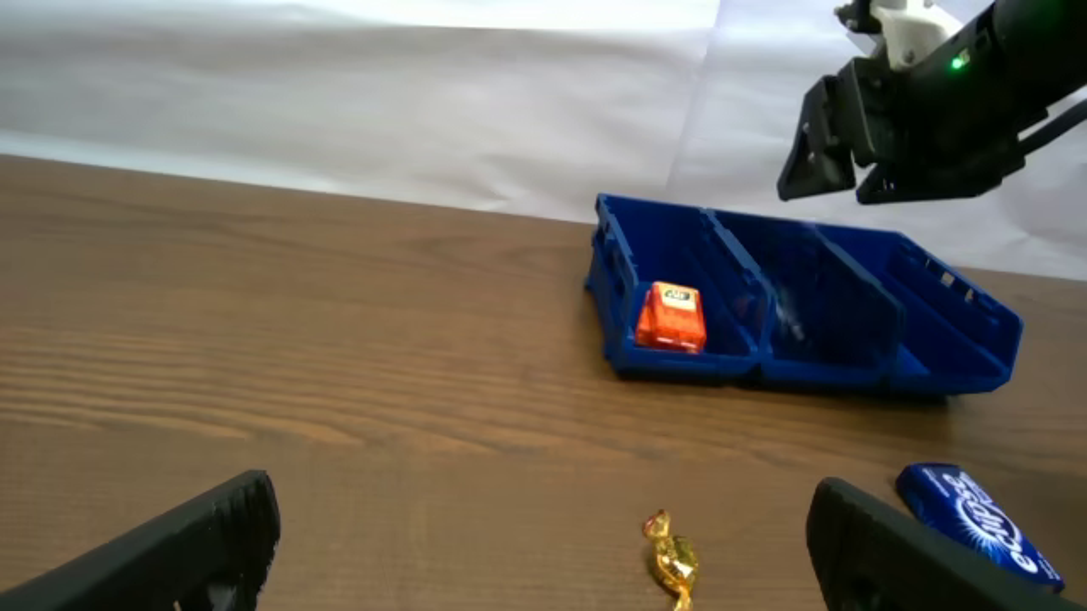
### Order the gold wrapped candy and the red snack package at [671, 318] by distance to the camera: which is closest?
Pretty sure it's the gold wrapped candy.

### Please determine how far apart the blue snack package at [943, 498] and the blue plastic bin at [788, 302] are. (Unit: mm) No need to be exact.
They're about 206 mm apart.

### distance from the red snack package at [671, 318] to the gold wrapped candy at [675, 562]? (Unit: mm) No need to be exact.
About 171 mm apart.

